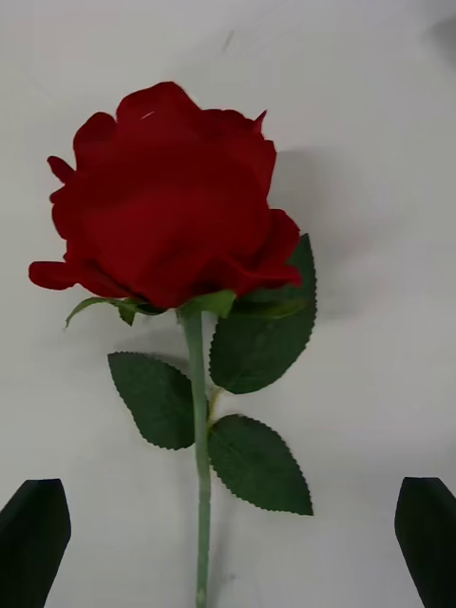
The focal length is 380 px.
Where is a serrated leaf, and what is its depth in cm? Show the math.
Pixel: (252, 461)
Edge pixels: (227, 416), (280, 510)
Apparent size = sqrt((280 - 227)^2 + (510 - 416)^2) = 108 px
Actual size: about 4.9 cm
Depth = focal length * actual size / apparent size = 380 * 4.9 / 108 = 17.2 cm
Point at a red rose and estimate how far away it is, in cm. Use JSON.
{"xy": [166, 199], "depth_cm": 10.0}
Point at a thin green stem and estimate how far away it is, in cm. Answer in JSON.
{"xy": [192, 321], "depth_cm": 13.9}
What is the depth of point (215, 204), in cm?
10.1
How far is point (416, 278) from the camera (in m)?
0.152
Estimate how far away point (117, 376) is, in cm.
17.1
